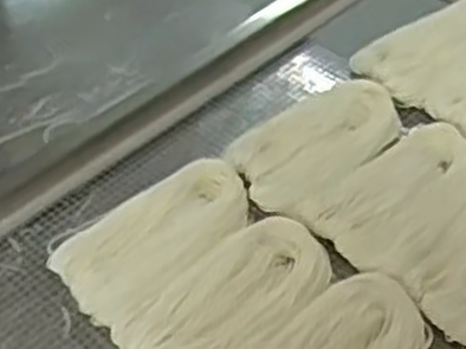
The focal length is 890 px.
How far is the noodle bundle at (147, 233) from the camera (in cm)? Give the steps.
Edges: (71, 296), (238, 174)
Actual size ~ 13.9 cm
Apparent size = sqrt((238 - 71)**2 + (296 - 174)**2) = 207 px
Depth = focal length * actual size / apparent size = 890 * 13.9 / 207 = 59.8 cm
